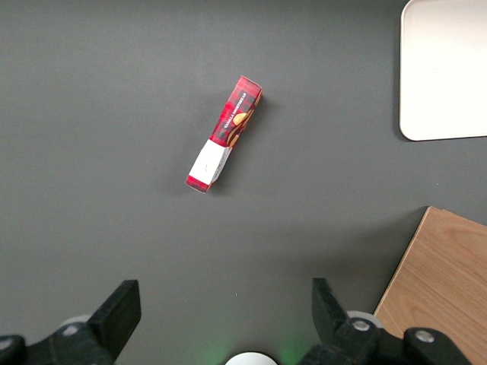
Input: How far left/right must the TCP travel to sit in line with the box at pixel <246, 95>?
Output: Should be 1.5 cm to the right.
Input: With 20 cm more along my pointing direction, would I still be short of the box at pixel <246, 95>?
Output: yes
